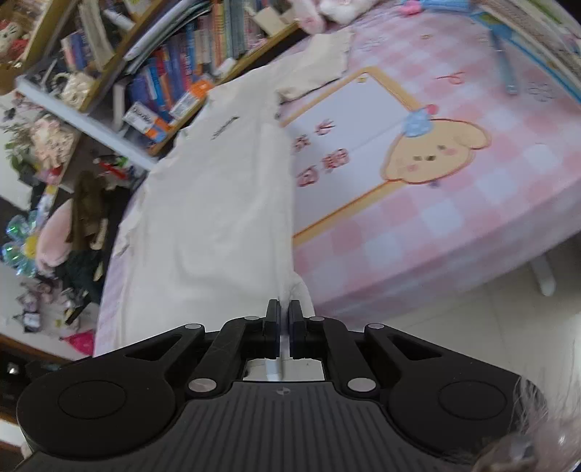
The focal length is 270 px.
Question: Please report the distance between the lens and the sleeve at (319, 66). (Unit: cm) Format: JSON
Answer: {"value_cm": 38}

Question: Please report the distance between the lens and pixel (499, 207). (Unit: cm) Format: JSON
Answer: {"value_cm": 14}

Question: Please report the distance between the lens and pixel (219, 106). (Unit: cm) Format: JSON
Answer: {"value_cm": 58}

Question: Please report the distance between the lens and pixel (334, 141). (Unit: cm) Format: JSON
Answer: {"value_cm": 27}

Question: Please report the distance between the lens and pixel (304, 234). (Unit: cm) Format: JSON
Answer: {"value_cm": 25}

